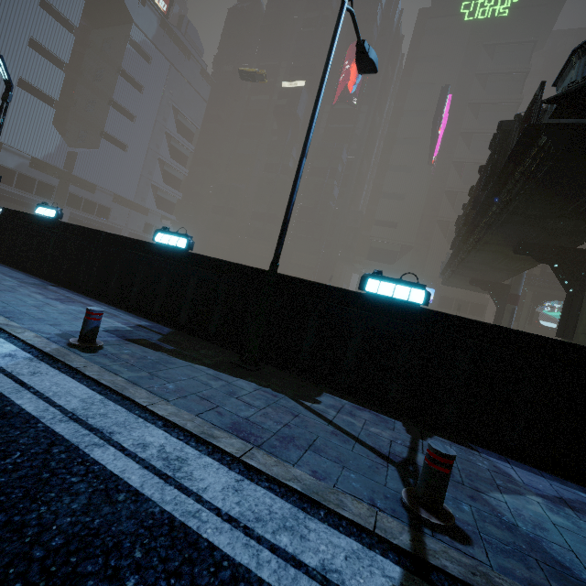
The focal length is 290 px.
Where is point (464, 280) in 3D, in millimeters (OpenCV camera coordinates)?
(19171, -1380, 32719)

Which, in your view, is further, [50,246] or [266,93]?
[266,93]

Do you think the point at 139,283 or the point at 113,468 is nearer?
the point at 113,468

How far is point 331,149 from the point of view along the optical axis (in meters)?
63.9

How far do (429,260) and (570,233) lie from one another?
4536cm

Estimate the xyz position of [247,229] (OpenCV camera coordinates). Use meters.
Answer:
(-10.79, -15.15, 69.75)

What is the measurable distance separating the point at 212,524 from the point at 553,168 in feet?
44.9

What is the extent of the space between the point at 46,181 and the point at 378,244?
199ft

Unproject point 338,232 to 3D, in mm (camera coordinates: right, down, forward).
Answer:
(10084, -13547, 65188)

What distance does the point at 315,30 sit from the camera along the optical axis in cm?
6831

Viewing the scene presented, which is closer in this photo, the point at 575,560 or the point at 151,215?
the point at 575,560

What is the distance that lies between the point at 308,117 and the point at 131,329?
77.4 metres

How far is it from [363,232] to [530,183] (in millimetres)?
56141

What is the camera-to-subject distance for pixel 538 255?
16469mm

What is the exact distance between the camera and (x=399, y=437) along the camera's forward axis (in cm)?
428

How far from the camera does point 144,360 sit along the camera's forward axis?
4.64m

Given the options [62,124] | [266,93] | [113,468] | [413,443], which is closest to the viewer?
[113,468]

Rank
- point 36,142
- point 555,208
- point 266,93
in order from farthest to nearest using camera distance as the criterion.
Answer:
point 266,93, point 36,142, point 555,208

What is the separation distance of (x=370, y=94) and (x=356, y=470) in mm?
79868

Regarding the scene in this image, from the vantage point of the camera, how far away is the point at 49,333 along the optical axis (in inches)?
185

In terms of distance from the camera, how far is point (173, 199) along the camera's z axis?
234 ft

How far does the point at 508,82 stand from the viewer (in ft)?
185

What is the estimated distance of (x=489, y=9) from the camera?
5844 cm
